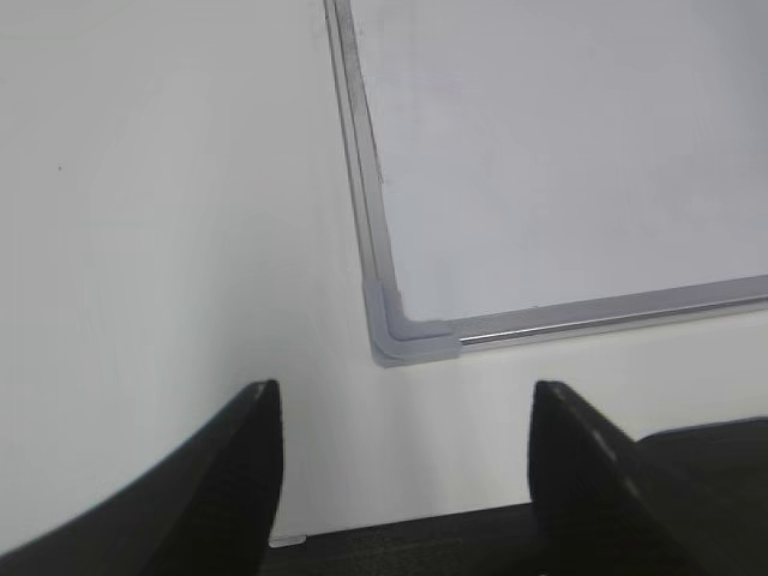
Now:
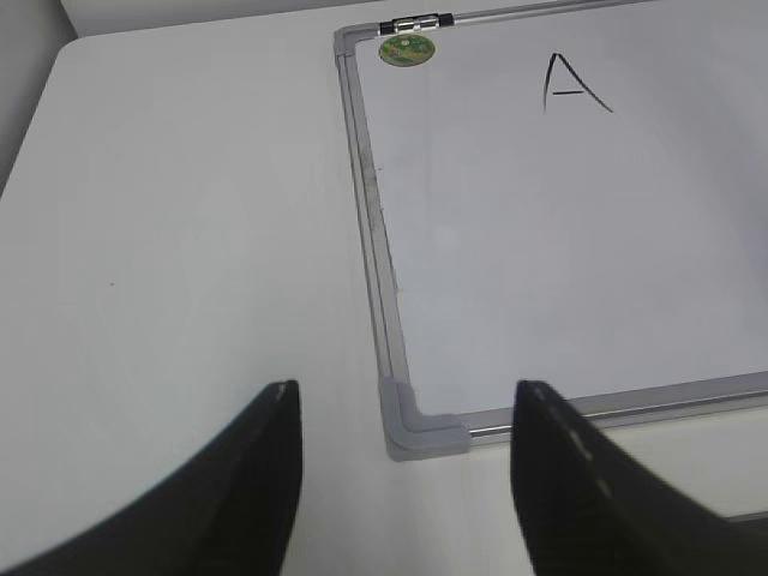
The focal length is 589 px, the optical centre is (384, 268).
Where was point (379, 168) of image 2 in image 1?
[360, 30]
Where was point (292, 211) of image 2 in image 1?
[259, 84]
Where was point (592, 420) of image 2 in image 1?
[586, 325]
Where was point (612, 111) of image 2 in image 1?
out of view
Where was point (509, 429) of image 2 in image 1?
[500, 335]
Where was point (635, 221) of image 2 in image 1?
[648, 100]
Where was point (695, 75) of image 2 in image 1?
out of view
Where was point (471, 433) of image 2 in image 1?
[461, 341]
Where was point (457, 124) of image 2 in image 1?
out of view
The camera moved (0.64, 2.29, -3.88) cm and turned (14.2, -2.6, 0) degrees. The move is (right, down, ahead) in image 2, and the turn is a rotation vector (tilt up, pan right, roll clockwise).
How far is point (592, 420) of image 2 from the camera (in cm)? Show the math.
In image 1: (586, 325)
Lens distortion: small
With the camera's turn undone = (586, 325) rotated by (-14.2, 2.6, 0) degrees = (629, 482)
Disparity in y = 482 - 420 = 62 px
Pixels from centre = 482 - 268 = 214 px
Depth = (focal length * move down - pixels from centre * move ahead) / disparity = (589 * 2.29 - 214 * (-3.88)) / 62 = (1348.81 - (-830.32)) / 62 = 2179.13 / 62 = 35.1 cm
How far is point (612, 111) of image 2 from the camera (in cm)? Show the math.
In image 1: out of view, so can't triangulate
Depth ≈ 51.5 cm
